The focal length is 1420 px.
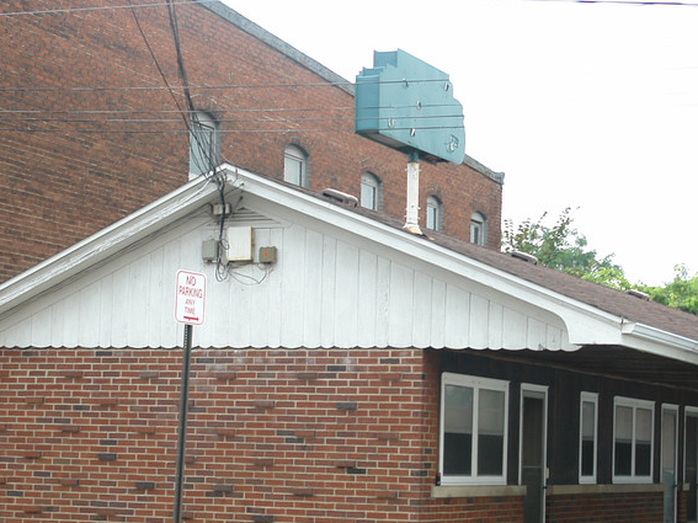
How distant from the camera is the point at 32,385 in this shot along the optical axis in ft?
53.3

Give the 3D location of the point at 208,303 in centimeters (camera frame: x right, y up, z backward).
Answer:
(-150, -46, -1552)

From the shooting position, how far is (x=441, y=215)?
109 ft

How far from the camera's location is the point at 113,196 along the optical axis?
23380mm

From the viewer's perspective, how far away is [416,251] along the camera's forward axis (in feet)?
46.1

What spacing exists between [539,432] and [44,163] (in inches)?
360

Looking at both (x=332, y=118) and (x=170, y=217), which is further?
(x=332, y=118)

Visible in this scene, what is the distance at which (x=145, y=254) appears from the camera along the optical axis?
15.7 m

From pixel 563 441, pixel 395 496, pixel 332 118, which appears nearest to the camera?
pixel 395 496

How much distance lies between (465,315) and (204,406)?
3.13m

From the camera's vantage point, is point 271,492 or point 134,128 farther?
point 134,128

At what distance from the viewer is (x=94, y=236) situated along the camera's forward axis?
15.5 meters

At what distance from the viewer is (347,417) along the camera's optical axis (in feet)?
47.8

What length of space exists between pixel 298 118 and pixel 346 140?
2012mm

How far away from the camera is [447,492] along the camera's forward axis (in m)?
14.6

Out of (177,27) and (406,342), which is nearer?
(406,342)

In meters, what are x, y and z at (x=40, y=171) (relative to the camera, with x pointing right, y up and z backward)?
(-4.56, 1.32, -21.71)

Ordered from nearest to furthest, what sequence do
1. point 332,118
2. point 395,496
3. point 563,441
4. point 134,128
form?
point 395,496
point 563,441
point 134,128
point 332,118

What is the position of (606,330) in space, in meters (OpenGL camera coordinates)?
(2.41, -0.64, -13.13)

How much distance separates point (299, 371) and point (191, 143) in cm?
1079

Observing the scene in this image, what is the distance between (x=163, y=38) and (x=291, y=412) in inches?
473

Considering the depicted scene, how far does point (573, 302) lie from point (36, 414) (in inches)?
253

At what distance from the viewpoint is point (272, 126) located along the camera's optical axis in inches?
1106
